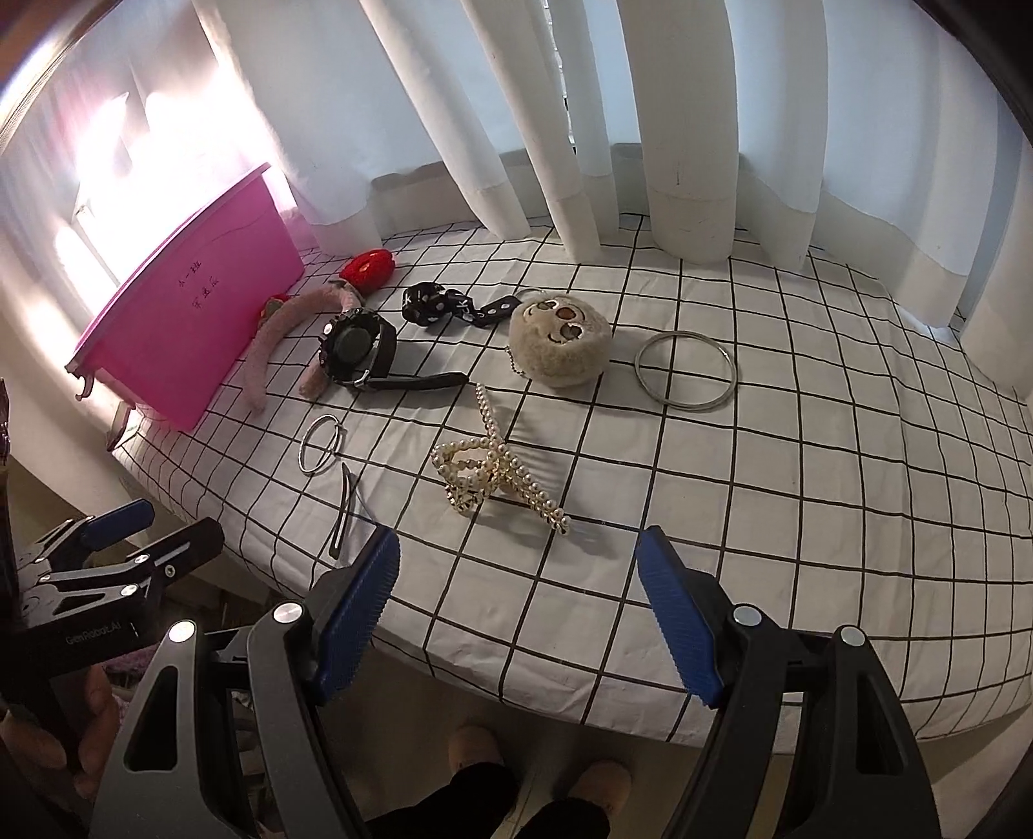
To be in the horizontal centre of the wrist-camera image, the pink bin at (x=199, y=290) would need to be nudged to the right.
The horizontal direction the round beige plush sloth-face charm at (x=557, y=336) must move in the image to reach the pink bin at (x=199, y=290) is left.
